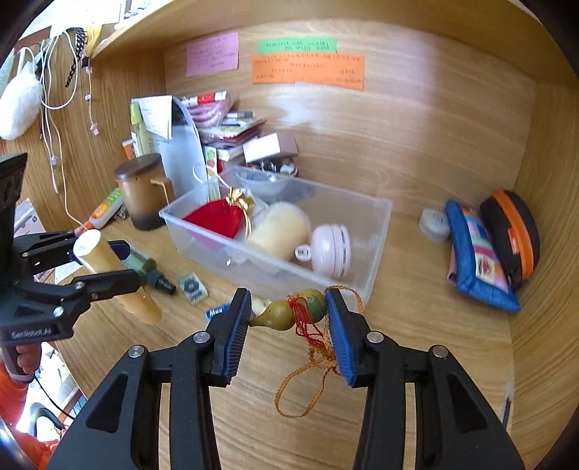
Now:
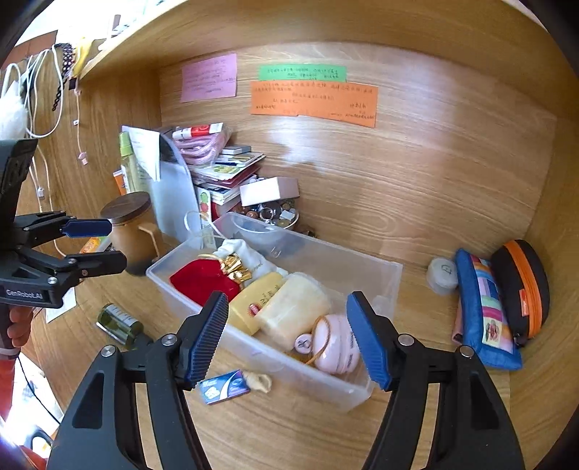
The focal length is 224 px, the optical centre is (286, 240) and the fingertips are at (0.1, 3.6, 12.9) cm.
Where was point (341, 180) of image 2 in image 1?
[335, 137]
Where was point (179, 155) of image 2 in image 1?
[189, 117]
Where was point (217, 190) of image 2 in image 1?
[222, 148]
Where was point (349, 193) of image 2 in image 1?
[343, 149]
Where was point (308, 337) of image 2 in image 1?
[307, 246]
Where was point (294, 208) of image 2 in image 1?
[293, 163]
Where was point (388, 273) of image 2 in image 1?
[380, 209]
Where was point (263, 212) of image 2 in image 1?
[264, 166]
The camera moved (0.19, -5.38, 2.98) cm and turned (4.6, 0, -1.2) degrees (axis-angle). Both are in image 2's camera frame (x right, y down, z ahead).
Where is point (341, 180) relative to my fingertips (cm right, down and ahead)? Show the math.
In image 1: (335, 137)
Lens distortion: too large to triangulate
Depth by eye ≈ 34.0 cm
Right of the camera ≈ 8.9 cm
Down from the camera ≈ -9.6 cm
From the fingertips = (right, down, depth) - fingertips = (8.9, -9.6, 34.0) - (0.1, 3.6, 12.9) = (8.8, -13.2, 21.1) cm
Would closing now pinch that exact spot? no
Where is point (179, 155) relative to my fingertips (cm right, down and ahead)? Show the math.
In image 1: (189, 117)
Lens distortion: too large to triangulate
Depth by eye ≈ 26.8 cm
Right of the camera ≈ -14.7 cm
Down from the camera ≈ -11.7 cm
From the fingertips = (right, down, depth) - fingertips = (-14.7, -11.7, 26.8) - (0.1, 3.6, 12.9) = (-14.8, -15.3, 13.9) cm
Would closing now pinch that exact spot? no
